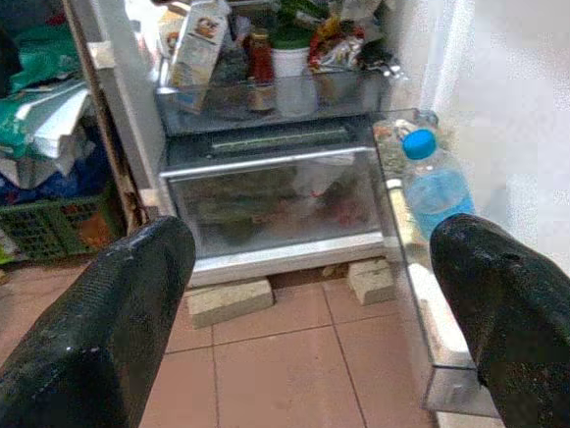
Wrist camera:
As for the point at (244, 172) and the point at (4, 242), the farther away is the point at (4, 242).
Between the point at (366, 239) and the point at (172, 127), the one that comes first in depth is the point at (172, 127).
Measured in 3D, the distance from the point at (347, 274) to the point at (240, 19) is 0.635 metres.
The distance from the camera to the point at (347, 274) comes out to 1.032 metres.
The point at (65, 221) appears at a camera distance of 0.968 metres.
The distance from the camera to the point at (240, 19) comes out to 0.777 metres.
